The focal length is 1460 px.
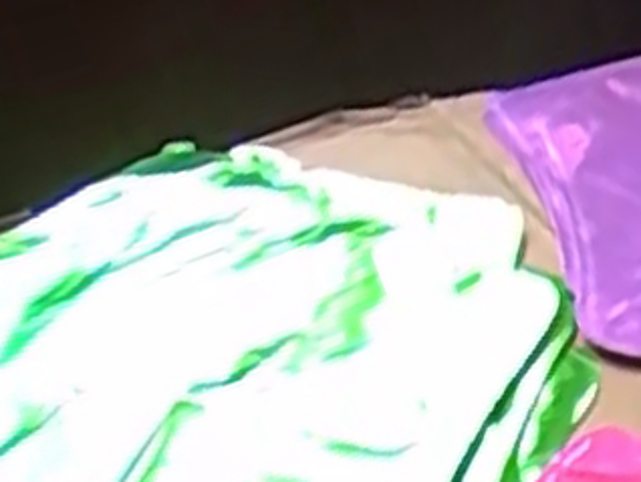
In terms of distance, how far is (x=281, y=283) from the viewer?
1.856ft

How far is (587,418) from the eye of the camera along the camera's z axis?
1.606ft

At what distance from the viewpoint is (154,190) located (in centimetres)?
62.9

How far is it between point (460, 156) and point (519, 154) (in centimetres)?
2.7

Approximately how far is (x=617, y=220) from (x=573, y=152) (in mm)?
59

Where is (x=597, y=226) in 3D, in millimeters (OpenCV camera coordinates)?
(113, -6, 593)

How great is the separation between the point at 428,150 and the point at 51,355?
195 mm

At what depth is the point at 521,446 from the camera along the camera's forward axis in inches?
19.05

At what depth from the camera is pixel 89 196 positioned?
62.8 cm

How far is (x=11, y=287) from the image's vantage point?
1.823ft

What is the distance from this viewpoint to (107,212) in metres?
0.610

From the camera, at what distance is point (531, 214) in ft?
1.971

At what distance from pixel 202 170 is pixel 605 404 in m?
0.221

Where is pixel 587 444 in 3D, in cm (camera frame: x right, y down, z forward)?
(8.8, 6.7, 47.7)

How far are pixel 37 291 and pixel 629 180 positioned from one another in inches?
9.88

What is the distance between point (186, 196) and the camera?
0.621 meters

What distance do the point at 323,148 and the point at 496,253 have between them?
0.417ft

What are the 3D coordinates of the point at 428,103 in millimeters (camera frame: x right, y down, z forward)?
(50, -64, 682)
